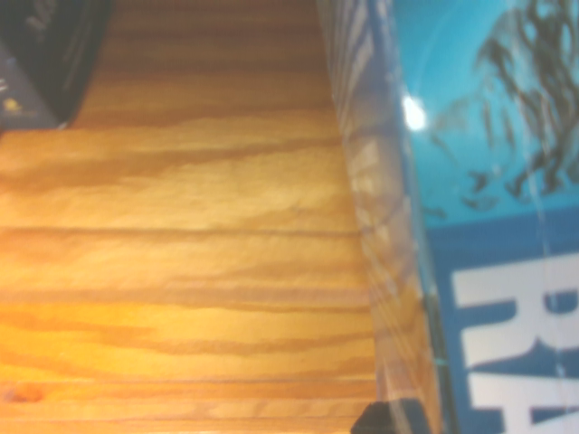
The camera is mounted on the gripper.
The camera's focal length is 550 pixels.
Operator: i need the depth for pixel <189, 151>
Robot: 18.8 cm.
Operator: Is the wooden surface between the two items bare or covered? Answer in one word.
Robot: Bare
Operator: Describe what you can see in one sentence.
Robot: A shiny blue box-like item with large white letters lies on the right of a wooden plank surface, with part of a dark box in the top-left corner.
Operator: Say whether pixel <243, 71> sits closer to the lens than the point at <181, 226> does.
Robot: No.
